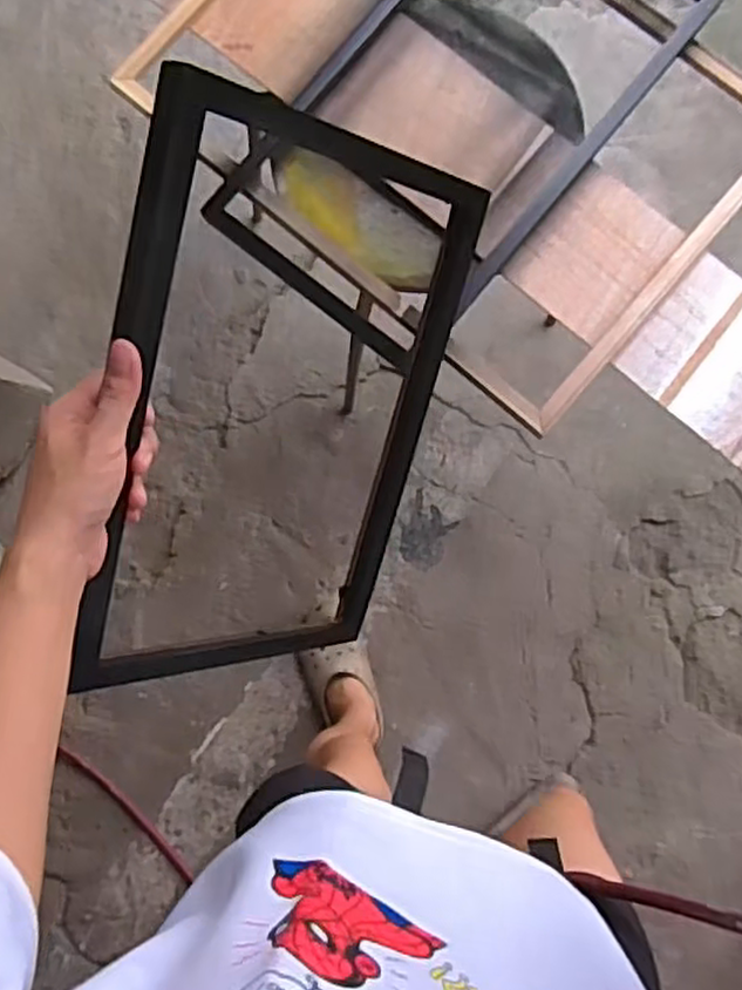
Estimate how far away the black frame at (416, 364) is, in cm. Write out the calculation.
Edge pixels: (194, 65), (76, 694)
Real size ≈ 45.4 cm
Apparent size = √((194 − 76)² + (694 − 65)²) = 640 px
Focal length ≈ 810 px
Distance from the camera = focal length × real size / apparent size = 810 × 45.4 / 640 = 57.5 cm
